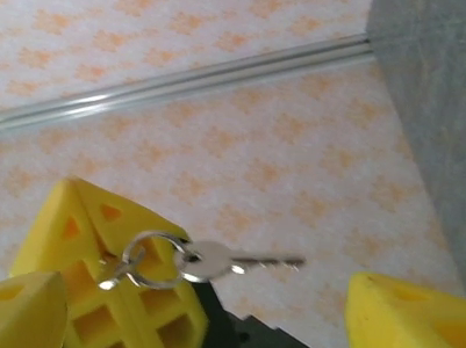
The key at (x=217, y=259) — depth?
13.9cm
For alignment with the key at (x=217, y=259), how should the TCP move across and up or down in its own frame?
Right: 0.4cm / down: 2.6cm
